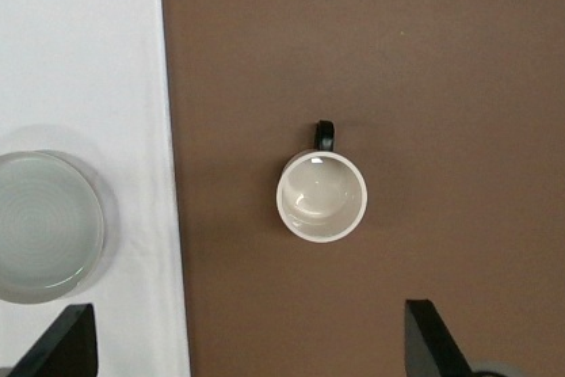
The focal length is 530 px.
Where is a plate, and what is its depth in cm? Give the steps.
Location: (27, 220)
Opposite edges: (27, 152), (27, 303)
Size in the image = 303 - 152 = 151 px
True size ~ 18.3 cm
Depth = focal length * true size / size in the image = 530 * 18.3 / 151 = 64.2 cm
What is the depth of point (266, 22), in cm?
62.9
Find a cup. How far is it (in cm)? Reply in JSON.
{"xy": [323, 186], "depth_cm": 63.4}
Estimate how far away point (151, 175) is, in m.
0.64
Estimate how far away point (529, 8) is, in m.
0.62
